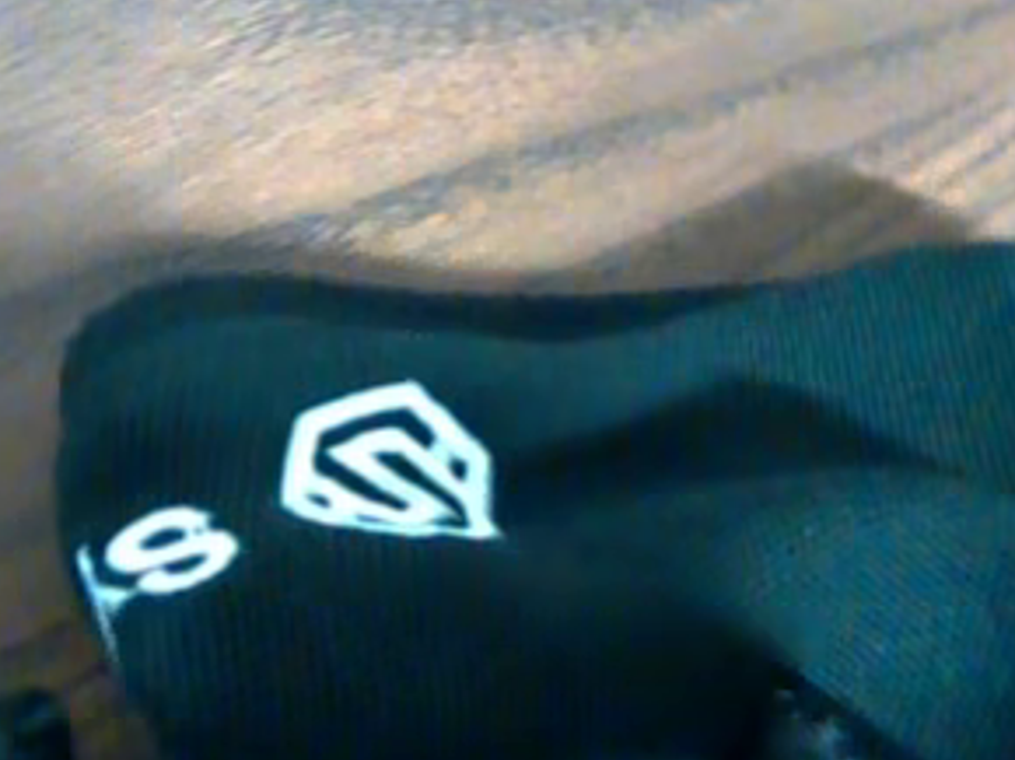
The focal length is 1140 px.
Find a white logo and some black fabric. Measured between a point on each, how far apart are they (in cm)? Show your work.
White logo: pixel (386, 467), depth: about 9.6 cm
Black fabric: pixel (946, 481), depth: about 9.6 cm
Difference across the image: about 4.8 cm
Depth difference = 9.6 - 9.6 = 0.0 cm
Straight-line distance = sqrt(difference across the image^2 + depth difference^2) = sqrt(4.8^2 + 0.0^2) = 4.8 cm
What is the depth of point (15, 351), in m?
0.109
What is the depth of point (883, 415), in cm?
10.3
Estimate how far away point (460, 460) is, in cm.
9.9
